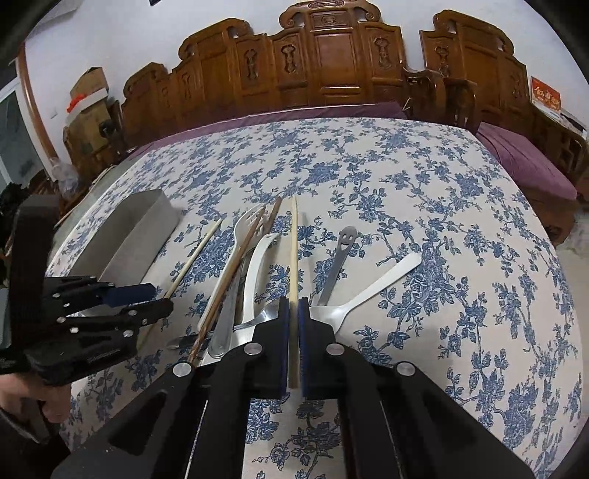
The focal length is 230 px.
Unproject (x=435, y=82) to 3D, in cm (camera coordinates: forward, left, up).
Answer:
(39.9, -38.6, 45.0)

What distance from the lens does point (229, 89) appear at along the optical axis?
104.6 centimetres

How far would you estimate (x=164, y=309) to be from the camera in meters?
0.174

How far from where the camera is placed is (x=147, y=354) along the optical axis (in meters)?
0.176

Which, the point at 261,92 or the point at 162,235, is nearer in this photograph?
the point at 162,235

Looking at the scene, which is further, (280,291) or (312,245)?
(312,245)

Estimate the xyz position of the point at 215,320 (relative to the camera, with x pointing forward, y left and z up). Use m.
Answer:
(0.186, 0.069, -0.064)

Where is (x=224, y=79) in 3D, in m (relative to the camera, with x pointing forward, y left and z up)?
(1.016, 0.402, 0.989)

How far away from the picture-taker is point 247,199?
1.024 feet

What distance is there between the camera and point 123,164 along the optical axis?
2.356ft

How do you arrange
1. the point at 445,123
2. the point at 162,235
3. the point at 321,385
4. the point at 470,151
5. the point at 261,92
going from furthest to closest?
the point at 261,92 → the point at 445,123 → the point at 470,151 → the point at 162,235 → the point at 321,385

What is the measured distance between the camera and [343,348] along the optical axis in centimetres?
7.8

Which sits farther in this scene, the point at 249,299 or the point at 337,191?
the point at 337,191

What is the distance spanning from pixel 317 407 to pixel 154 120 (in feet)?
6.226

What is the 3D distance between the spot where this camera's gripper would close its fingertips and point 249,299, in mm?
65

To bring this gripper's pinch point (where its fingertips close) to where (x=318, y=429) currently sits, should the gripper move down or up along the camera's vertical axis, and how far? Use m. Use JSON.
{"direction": "down", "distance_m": 0.089}

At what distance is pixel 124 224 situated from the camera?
1.027ft

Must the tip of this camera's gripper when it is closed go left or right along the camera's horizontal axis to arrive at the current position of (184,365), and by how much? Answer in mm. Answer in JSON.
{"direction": "left", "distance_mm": 39}

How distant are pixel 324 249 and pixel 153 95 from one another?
1804 mm

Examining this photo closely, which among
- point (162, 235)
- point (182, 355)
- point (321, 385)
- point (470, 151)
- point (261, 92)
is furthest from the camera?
point (261, 92)

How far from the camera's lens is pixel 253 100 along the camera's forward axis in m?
1.058

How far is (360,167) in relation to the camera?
31.9cm

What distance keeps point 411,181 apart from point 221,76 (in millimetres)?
1315

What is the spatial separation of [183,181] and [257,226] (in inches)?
10.32

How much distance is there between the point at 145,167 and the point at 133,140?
4.601 ft

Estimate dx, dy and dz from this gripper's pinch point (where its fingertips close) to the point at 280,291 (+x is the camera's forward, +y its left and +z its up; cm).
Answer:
(7.5, 1.2, -0.3)

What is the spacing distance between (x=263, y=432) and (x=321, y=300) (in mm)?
120
